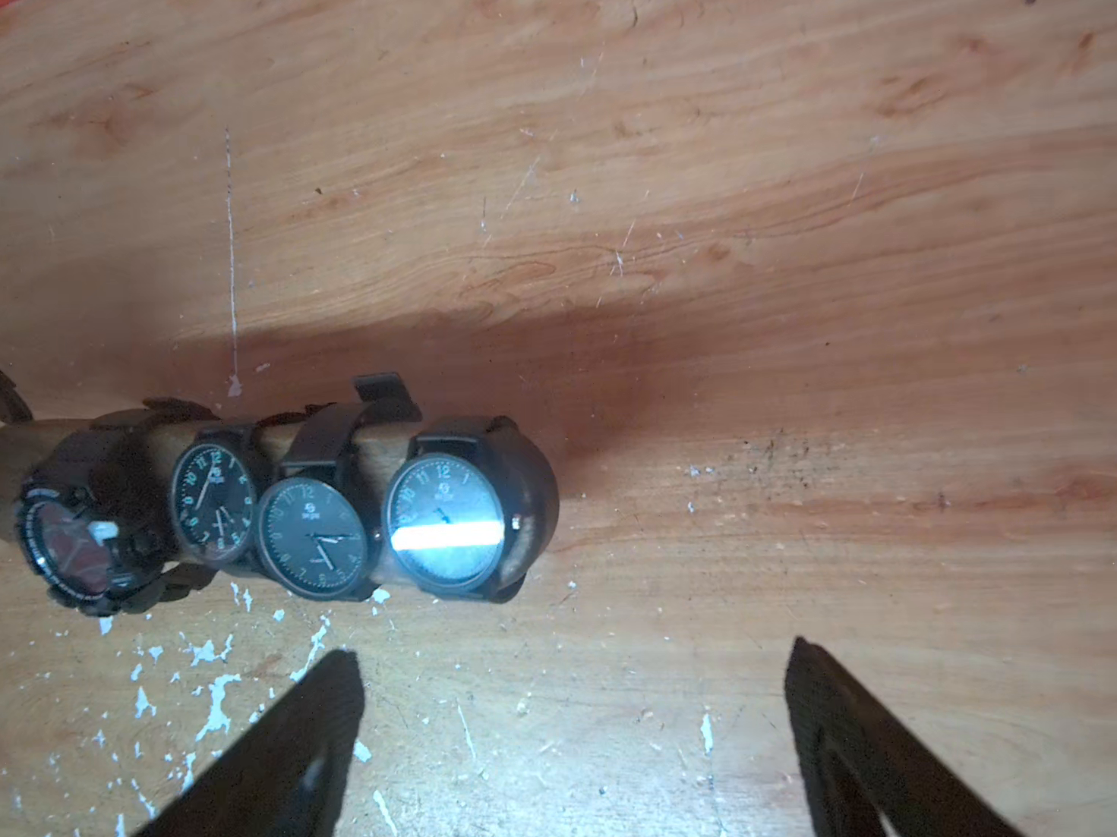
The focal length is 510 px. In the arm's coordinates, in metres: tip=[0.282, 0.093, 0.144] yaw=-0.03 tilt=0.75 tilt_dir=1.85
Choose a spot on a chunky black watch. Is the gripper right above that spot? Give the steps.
Chunky black watch: at (93, 530)
Going straight down, the gripper lands at: (660, 589)
Error right in the picture ≈ -0.175 m
Error up in the picture ≈ 0.021 m
Picture right, in the arm's axes = (cos(yaw), sin(yaw)) = (cos(-0.03), sin(-0.03)) = (1.000, -0.030)
Picture up, in the arm's axes = (-sin(yaw), cos(yaw)) = (0.030, 1.000)
Move = error right · picture right + error up · picture up = -0.175 · (1.000, -0.030) + 0.021 · (0.030, 1.000) = (-0.174, 0.026) m
Goal = tip + move = (0.282, 0.093) + (-0.174, 0.026) = (0.108, 0.119) m
Distance to move = √((-0.174)² + 0.026²) = 0.176 m
Lined up (within 0.02 m)? 0.176 ≥ 0.02, so no
